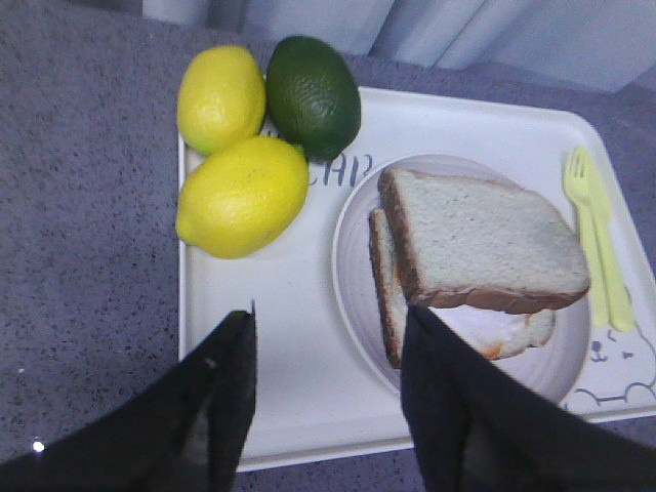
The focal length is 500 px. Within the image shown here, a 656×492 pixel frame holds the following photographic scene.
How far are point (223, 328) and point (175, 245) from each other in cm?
23.1

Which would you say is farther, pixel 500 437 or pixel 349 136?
pixel 349 136

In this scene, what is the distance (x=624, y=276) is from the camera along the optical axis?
43.6 centimetres

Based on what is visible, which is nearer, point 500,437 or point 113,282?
point 500,437

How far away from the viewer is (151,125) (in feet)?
1.161

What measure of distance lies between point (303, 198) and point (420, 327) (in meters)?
0.222

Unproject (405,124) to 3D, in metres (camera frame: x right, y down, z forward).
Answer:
(0.065, -0.084, 0.429)

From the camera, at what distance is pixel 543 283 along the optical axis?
1.089 ft

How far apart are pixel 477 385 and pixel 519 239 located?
11.61 inches

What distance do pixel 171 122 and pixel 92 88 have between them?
0.057 m

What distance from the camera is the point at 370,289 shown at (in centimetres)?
35.2

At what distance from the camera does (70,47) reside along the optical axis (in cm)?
36.0

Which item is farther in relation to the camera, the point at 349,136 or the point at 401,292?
the point at 349,136

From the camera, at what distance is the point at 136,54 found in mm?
374

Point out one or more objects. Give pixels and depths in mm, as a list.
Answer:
- fried egg [507, 330]: 349 mm
- dark green avocado [313, 97]: 326 mm

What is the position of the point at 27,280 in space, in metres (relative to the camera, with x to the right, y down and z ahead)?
(-0.172, 0.032, 0.289)

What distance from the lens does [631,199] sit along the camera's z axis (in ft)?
1.603

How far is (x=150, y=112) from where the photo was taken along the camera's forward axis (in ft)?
1.173
